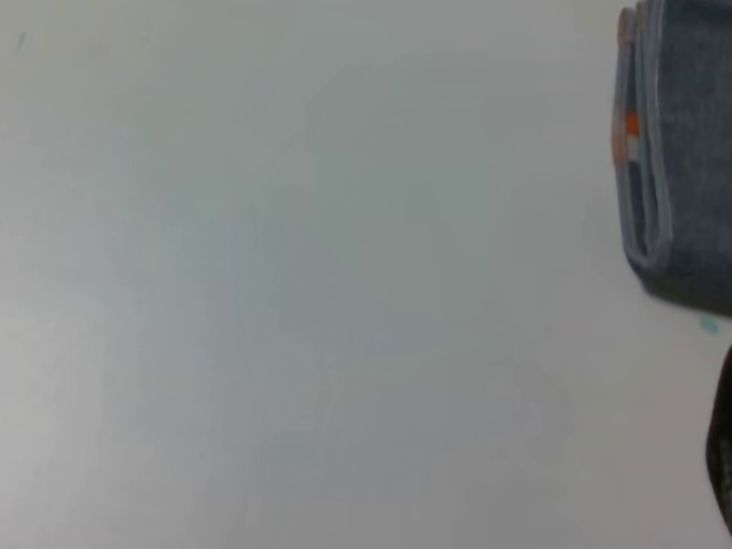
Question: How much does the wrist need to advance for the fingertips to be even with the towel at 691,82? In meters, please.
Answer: 0.312 m

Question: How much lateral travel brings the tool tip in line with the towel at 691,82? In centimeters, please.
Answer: 18.2 cm right

